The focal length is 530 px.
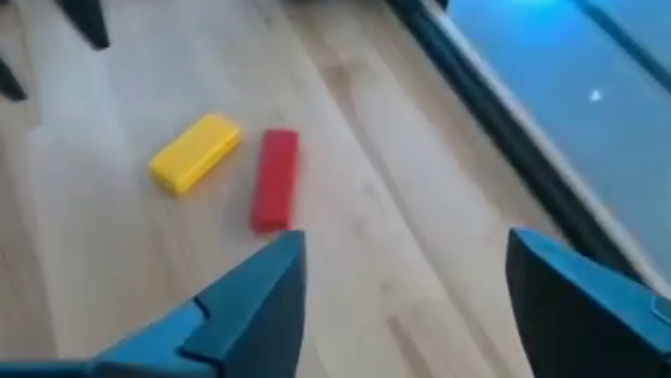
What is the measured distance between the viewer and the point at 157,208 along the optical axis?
363mm

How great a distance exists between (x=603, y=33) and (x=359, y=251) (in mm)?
1919

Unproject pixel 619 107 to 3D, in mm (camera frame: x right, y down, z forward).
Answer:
(932, -268, 1679)

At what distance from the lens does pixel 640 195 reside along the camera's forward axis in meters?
1.480

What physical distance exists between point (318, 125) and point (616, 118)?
1.550m

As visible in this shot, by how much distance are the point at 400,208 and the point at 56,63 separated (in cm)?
29.9

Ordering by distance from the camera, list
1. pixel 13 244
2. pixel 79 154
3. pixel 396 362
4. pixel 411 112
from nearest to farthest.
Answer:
pixel 396 362
pixel 13 244
pixel 79 154
pixel 411 112

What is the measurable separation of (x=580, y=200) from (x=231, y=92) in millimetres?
280

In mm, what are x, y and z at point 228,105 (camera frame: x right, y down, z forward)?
(-83, -66, 417)

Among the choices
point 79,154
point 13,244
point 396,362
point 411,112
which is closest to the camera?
point 396,362

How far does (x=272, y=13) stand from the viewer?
1.577 ft

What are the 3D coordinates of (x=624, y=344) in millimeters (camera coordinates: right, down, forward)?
(36, 19, 65)

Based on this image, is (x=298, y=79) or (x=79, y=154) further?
(x=298, y=79)

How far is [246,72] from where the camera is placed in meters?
0.438

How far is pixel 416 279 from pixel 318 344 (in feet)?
0.249

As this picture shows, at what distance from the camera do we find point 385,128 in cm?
41.5

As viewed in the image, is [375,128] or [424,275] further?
[375,128]

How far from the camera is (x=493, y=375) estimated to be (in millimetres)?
315

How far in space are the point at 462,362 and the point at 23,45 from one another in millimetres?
416

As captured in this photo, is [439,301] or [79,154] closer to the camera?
[439,301]

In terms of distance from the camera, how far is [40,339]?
1.024 feet

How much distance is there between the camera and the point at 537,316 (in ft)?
0.294

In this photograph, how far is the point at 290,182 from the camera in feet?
1.193
